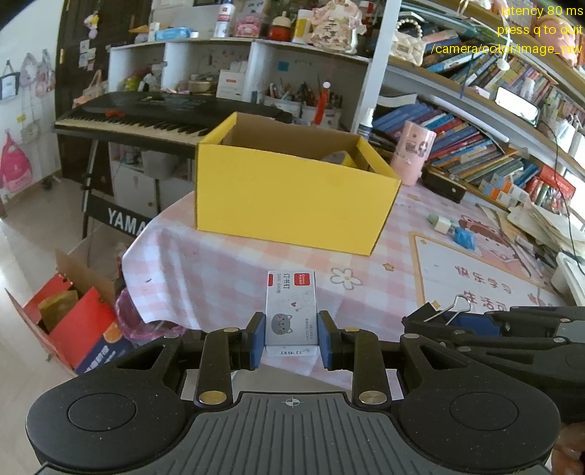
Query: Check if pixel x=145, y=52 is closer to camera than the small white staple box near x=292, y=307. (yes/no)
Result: No.
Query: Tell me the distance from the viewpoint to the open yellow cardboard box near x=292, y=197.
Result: Close to 30.8 cm.
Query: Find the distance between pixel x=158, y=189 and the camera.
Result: 112.7 cm.
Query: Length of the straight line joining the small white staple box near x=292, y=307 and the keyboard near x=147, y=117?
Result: Approximately 83.3 cm.
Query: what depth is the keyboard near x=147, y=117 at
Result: Somewhere near 68.4 cm.
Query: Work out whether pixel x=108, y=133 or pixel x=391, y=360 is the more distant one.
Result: Pixel x=108, y=133, it's more distant.
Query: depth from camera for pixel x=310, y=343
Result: 13.3 cm from the camera.
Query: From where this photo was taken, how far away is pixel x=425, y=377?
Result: It's about 6.5 cm away.
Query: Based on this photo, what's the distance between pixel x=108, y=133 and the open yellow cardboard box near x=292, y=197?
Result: The distance is about 69.6 cm.
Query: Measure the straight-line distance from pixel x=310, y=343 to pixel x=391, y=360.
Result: approx 5.1 cm
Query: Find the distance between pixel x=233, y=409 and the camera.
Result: 5.6 cm or so.
